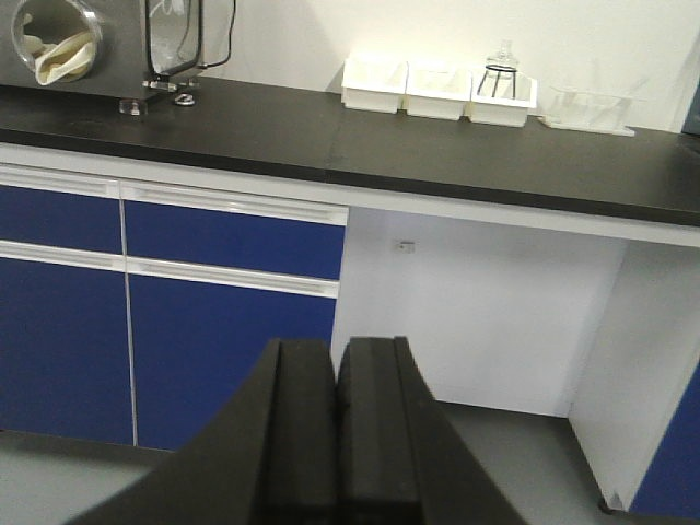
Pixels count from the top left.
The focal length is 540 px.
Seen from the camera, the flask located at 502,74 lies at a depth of 1.3 m.
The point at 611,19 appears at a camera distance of 1.4 m.
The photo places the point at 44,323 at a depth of 1.1 m.
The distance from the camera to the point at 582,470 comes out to 1.4 m.
